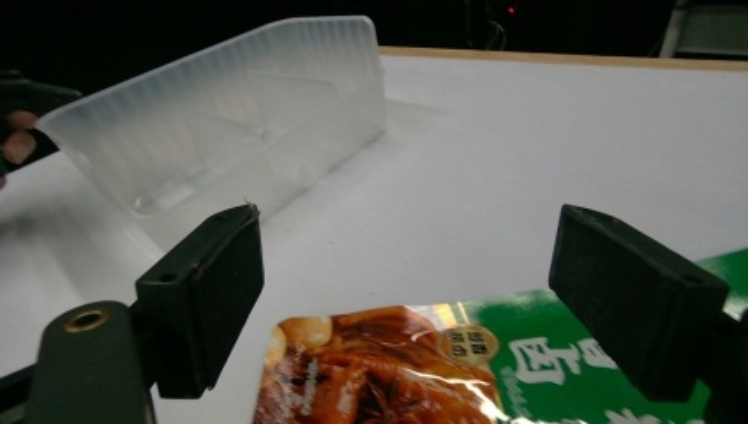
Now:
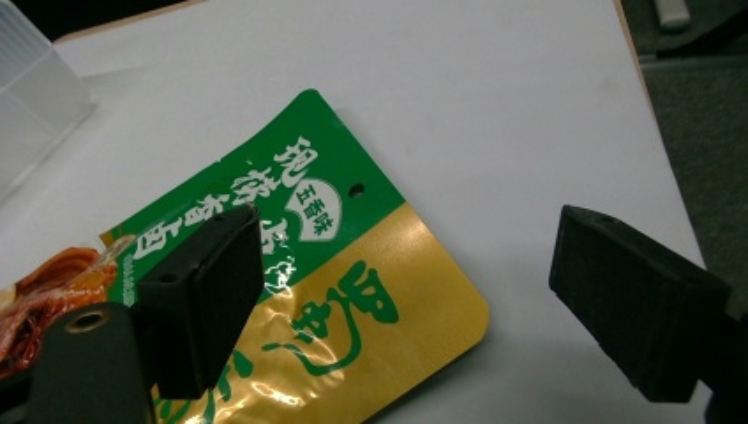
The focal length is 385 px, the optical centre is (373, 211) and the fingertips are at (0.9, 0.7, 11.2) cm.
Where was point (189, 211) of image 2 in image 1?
[585, 341]
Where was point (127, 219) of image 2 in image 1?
[471, 302]
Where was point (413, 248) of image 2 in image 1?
out of view
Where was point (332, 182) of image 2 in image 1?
out of view
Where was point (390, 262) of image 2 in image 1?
out of view
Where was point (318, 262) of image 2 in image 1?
out of view
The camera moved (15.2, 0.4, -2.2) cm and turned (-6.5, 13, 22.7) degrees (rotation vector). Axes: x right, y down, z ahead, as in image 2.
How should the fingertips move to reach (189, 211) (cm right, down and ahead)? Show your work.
Match in image 1: (585, 341)
Lens distortion: small
With the camera's turn undone = (585, 341) rotated by (6.5, -13, -22.7) degrees = (502, 220)
Shift in x = 502 - 189 = 313 px
Pixels from centre = 502 - 373 = 129 px
Depth = (focal length * move right - pixels from centre * move ahead) / shift = (385 * 15.2 - 129 * (-2.2)) / 313 = (5852 - (-283.8)) / 313 = 6135.8 / 313 = 19.6 cm
Right of the camera = (x - centre x) * depth / focal length = (189 - 373) * 19.6 / 385 = -9.4 cm
Down from the camera = (y - centre y) * depth / focal length = (211 - 211) * 19.6 / 385 = 0.0 cm
From the fingertips = (right, down, depth) - fingertips = (-9.4, 0.0, 19.6) - (0.9, 0.7, 11.2) = (-10.3, -0.7, 8.4) cm
Between the fingers? no
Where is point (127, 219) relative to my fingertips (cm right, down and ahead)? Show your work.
Match in image 1: (471, 302)
Lens distortion: small
With the camera's turn undone = (471, 302) rotated by (6.5, -13, -22.7) degrees = (400, 230)
Shift in x = 400 - 127 = 273 px
Pixels from centre = 400 - 373 = 27 px
Depth = (focal length * move right - pixels from centre * move ahead) / shift = (385 * 15.2 - 27 * (-2.2)) / 273 = (5852 - (-59.4)) / 273 = 5911.4 / 273 = 21.7 cm
Right of the camera = (x - centre x) * depth / focal length = (127 - 373) * 21.7 / 385 = -13.9 cm
Down from the camera = (y - centre y) * depth / focal length = (219 - 211) * 21.7 / 385 = 0.5 cm
From the fingertips = (right, down, depth) - fingertips = (-13.9, 0.5, 21.7) - (0.9, 0.7, 11.2) = (-14.8, -0.2, 10.5) cm
Between the fingers? no
